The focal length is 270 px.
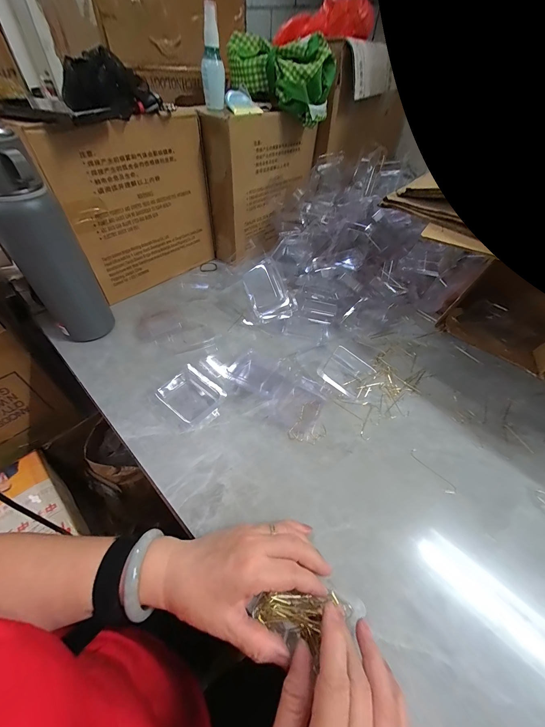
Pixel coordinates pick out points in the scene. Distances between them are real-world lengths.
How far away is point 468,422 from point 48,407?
33.29 inches

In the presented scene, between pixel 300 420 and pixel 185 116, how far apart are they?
1.804ft

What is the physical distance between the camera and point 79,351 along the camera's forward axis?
46.8 cm

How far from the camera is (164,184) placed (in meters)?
0.500

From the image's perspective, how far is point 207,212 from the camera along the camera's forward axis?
59.7 cm

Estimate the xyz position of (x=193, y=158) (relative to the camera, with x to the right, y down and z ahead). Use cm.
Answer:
(-14.9, -38.6, 51.0)

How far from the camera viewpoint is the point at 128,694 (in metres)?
0.236

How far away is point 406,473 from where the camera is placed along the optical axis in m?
0.340

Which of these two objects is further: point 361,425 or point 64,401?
point 64,401

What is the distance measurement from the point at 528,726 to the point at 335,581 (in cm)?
16.7

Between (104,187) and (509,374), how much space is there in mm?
754

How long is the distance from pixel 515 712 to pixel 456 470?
0.651 ft

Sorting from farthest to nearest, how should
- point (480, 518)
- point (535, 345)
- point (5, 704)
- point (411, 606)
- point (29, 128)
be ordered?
point (535, 345) > point (29, 128) > point (480, 518) > point (411, 606) > point (5, 704)

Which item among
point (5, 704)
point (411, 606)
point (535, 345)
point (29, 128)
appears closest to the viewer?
point (5, 704)

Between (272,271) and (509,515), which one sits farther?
(272,271)

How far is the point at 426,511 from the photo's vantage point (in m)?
0.310

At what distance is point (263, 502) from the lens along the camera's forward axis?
307 millimetres

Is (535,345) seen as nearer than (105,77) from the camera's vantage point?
No

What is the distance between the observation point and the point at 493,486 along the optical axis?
1.103 ft

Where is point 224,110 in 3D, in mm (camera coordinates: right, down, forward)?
(-92, -484, 520)

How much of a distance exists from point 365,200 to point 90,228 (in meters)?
0.548

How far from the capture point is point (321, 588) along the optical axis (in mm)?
232

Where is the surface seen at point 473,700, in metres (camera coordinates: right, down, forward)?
(0.165, 0.276, 0.217)
